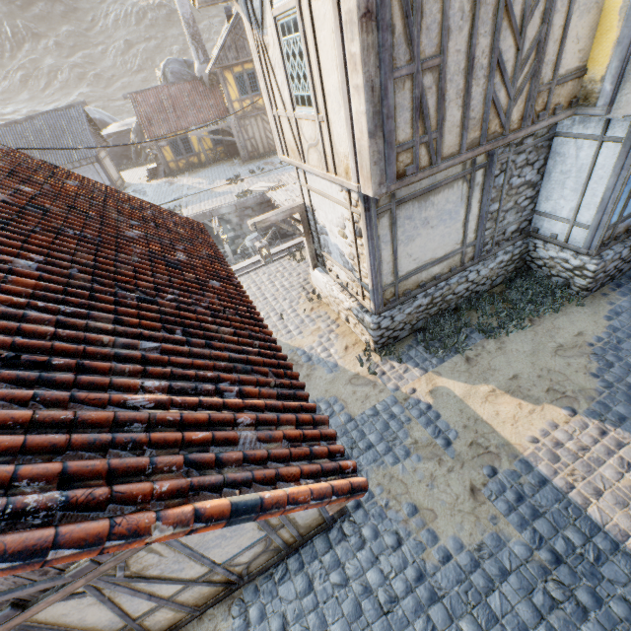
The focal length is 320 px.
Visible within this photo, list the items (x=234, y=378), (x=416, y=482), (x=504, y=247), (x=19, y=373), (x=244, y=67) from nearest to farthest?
(x=19, y=373) < (x=234, y=378) < (x=416, y=482) < (x=504, y=247) < (x=244, y=67)

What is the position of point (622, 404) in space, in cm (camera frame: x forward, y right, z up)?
(575, 560, -163)

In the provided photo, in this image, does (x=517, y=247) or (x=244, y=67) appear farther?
(x=244, y=67)

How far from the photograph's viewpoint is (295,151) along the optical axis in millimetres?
6855

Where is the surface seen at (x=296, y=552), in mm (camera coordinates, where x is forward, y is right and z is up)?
(5070, -309, -3811)

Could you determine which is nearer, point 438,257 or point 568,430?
point 568,430

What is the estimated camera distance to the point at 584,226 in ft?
23.6

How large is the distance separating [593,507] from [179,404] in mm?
6104

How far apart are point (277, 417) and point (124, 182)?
32.4 meters

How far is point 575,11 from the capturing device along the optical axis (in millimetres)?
4855

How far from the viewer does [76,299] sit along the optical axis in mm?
3055

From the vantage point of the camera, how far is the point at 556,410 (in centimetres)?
591

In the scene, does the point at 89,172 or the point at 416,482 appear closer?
the point at 416,482

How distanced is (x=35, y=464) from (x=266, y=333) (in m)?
3.00

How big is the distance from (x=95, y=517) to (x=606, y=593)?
6.04 metres

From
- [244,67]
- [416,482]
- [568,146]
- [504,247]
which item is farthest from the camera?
[244,67]

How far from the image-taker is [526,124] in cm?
559

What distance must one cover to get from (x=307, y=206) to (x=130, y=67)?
8811cm

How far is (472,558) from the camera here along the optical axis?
4.59 m

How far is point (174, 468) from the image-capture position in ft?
6.86

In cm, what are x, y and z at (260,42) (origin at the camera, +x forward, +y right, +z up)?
(598, -104, 516)

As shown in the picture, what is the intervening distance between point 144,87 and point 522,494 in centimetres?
8490

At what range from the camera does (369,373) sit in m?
7.37
